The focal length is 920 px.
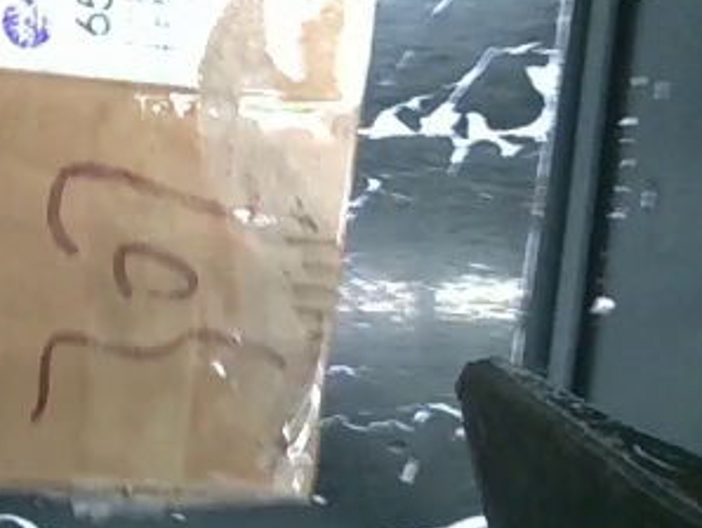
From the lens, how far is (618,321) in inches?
10.56

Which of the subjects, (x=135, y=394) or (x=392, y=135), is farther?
(x=392, y=135)

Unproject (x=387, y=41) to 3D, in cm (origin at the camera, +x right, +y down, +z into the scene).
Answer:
(0.9, -5.5, 23.2)

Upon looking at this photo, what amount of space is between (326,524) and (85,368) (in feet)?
0.403

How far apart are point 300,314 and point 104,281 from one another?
0.035 metres

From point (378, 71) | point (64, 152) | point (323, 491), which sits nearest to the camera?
point (64, 152)

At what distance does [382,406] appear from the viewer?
256mm

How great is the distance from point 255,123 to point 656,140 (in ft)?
0.462

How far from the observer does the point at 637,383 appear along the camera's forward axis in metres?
0.274

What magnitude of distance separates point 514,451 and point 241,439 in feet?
0.181

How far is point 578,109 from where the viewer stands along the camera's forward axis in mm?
251

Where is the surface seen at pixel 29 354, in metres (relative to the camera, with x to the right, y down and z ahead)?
(-0.056, 0.016, 0.153)

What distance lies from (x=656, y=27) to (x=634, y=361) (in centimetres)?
9.1

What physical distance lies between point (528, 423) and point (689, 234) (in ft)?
0.515

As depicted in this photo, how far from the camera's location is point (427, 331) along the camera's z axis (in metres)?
0.254

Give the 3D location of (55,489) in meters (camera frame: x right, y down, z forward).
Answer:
(-0.053, 0.041, 0.160)

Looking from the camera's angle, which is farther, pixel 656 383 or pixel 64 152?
pixel 656 383

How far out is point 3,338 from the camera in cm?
15.2

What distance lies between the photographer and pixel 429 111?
24.0 cm

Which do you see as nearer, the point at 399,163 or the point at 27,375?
the point at 27,375

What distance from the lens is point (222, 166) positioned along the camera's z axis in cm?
15.6

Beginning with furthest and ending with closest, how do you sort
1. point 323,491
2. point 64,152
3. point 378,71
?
point 323,491 > point 378,71 > point 64,152

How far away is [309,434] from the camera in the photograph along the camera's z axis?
171 mm
